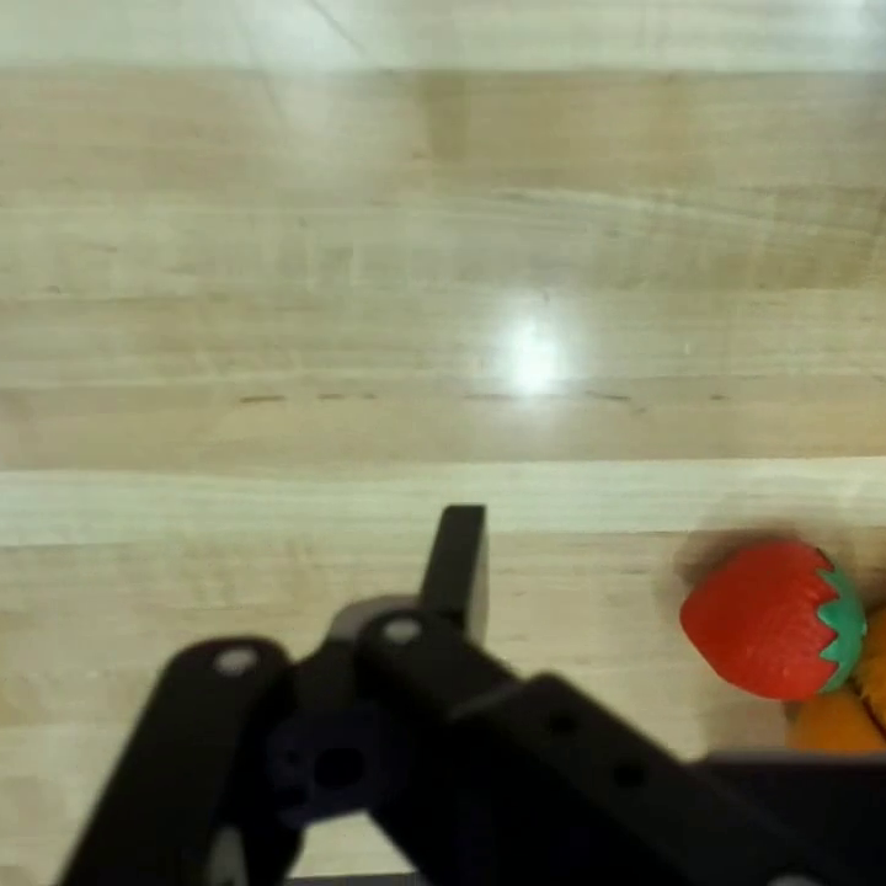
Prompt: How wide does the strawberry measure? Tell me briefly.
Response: 4.7 cm, roughly.

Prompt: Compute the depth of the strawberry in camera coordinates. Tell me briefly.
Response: Roughly 24.7 cm.

